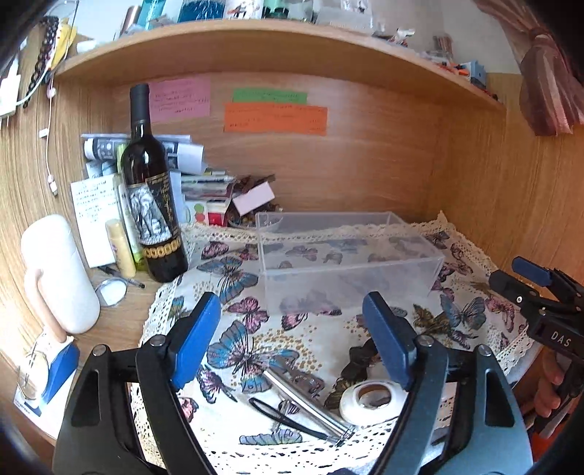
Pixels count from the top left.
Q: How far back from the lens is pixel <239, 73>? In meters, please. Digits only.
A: 0.340
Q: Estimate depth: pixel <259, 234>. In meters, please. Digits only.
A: 0.296
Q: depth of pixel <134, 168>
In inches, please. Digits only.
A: 8.7
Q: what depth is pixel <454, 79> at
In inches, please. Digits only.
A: 8.0
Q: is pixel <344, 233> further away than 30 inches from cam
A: no
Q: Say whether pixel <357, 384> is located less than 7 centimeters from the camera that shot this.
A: no
